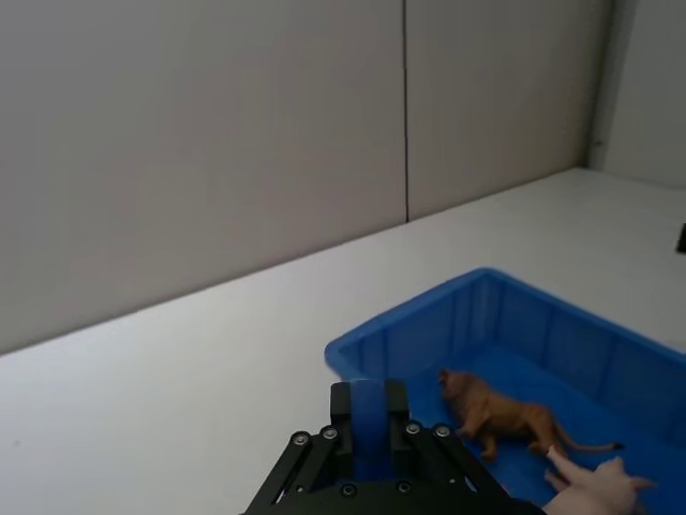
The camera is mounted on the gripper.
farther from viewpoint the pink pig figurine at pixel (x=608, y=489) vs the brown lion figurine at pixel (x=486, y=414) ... the brown lion figurine
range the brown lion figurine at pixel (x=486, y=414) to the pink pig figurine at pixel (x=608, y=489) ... 0.07 m
